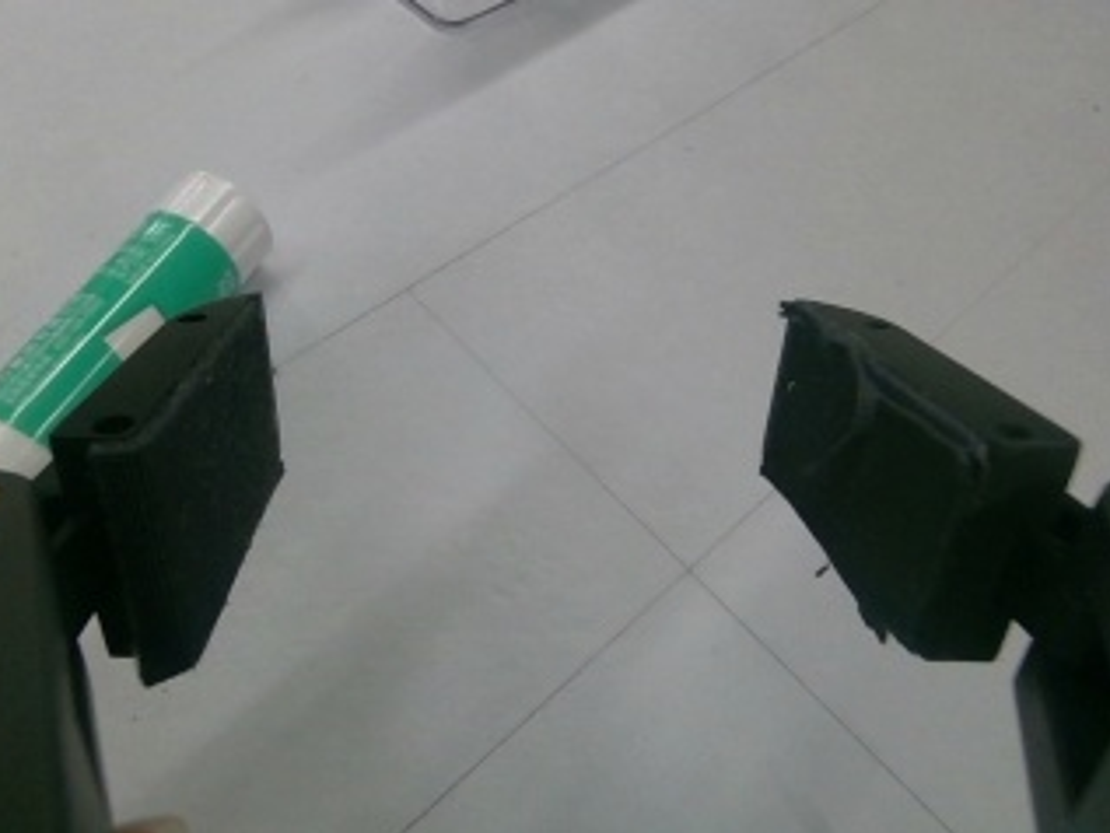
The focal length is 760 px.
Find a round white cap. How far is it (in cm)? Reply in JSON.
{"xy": [208, 201], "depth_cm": 16.7}
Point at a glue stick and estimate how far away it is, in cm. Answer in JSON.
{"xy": [187, 260], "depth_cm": 16.0}
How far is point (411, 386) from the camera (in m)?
0.169
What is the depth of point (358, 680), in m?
0.137
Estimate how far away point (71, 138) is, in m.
0.207
